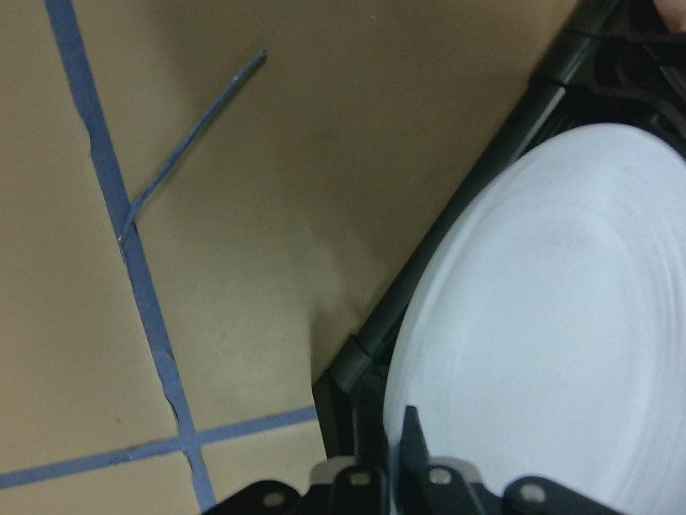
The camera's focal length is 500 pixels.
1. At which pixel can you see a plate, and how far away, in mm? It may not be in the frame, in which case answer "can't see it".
x=556, y=344, 203 mm
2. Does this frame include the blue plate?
Nope
